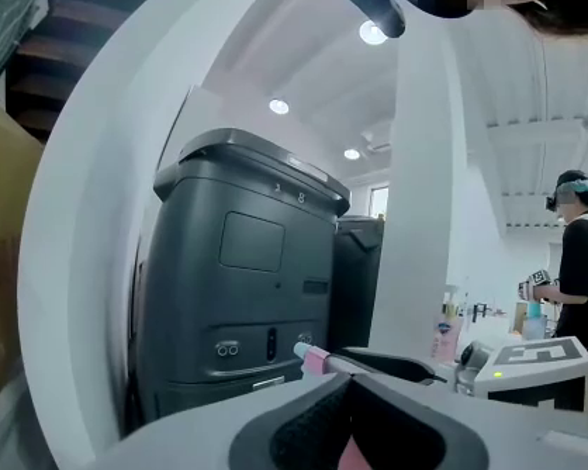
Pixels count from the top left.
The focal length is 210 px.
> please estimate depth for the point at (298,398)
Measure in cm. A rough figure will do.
About 7 cm.
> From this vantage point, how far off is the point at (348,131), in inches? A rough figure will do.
About 232 in.
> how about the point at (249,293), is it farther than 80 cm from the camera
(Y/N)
N.
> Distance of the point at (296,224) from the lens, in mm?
About 585 mm.
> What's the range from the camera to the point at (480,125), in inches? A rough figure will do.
About 57 in.
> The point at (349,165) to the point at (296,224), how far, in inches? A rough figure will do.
About 279 in.
